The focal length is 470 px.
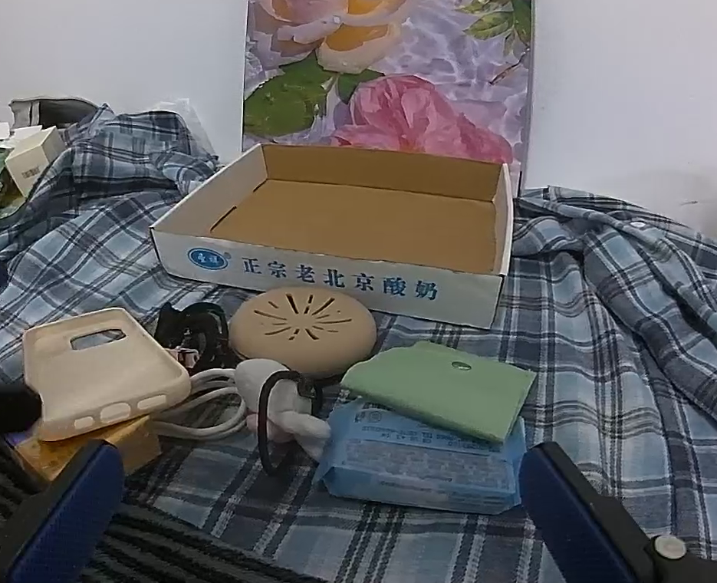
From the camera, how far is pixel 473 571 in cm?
15.0

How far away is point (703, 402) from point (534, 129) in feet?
1.096

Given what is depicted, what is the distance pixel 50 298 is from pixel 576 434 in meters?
0.366

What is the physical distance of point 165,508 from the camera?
17.0 centimetres

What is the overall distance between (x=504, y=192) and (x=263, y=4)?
32.5 centimetres

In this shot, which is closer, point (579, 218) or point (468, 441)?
point (468, 441)

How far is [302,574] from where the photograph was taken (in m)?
0.137

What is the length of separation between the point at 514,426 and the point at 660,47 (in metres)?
0.421

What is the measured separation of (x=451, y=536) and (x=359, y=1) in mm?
446

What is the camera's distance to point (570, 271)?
317 millimetres

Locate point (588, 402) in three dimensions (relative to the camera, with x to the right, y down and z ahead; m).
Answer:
(0.120, 0.056, 0.219)

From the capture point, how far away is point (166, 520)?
0.506ft

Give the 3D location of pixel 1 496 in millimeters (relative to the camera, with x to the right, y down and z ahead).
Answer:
(-149, 87, 143)

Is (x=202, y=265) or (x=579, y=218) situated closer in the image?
(x=202, y=265)

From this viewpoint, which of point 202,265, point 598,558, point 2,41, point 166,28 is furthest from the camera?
point 2,41

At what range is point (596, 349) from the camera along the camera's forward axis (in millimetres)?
256

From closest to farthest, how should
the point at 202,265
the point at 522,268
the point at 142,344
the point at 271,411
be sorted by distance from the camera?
1. the point at 271,411
2. the point at 142,344
3. the point at 202,265
4. the point at 522,268

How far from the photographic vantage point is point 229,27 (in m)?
0.490

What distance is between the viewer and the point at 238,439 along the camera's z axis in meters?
0.206

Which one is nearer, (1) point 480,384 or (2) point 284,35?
(1) point 480,384

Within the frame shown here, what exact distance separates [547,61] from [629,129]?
4.32 inches

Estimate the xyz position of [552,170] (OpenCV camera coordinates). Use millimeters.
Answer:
(208, -129, 464)

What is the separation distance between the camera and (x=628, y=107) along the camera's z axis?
0.400 metres
